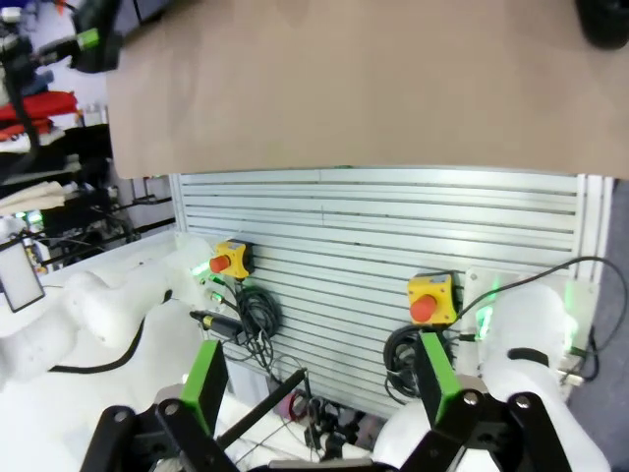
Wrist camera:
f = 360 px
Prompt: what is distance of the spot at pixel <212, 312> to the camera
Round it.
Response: About 1.02 meters

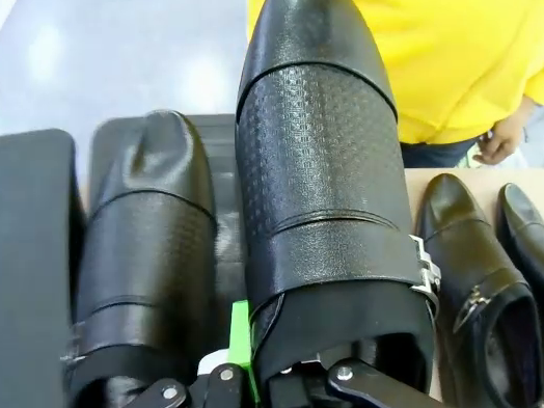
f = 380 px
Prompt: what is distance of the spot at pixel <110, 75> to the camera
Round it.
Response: About 1.44 meters

